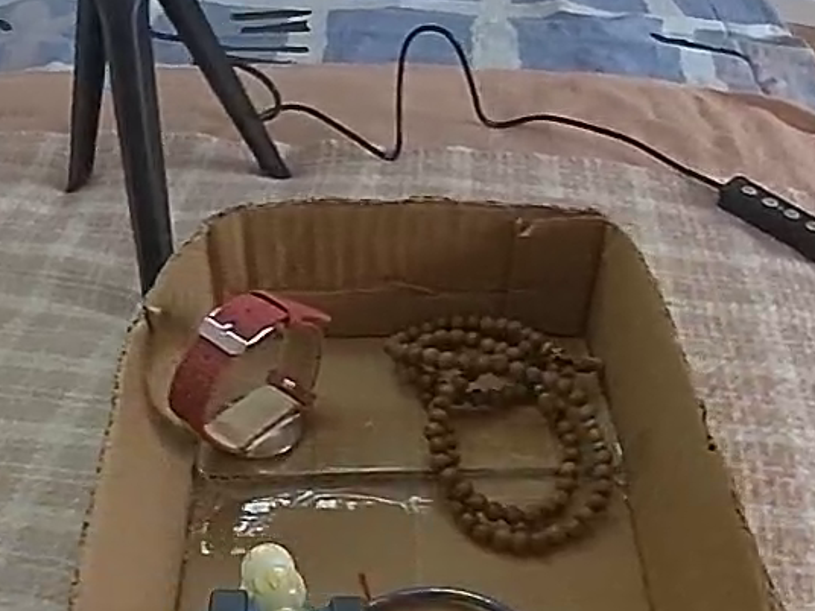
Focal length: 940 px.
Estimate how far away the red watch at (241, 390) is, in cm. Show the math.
True size ~ 5.7 cm
Opposite edges: (221, 449), (275, 295)
Size in the image = sqrt((275 - 221)**2 + (449 - 295)**2) = 163 px
Depth = focal length * true size / size in the image = 940 * 5.7 / 163 = 32.9 cm
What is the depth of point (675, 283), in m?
0.404
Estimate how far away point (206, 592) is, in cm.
30.0
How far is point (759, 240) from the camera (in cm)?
42.4
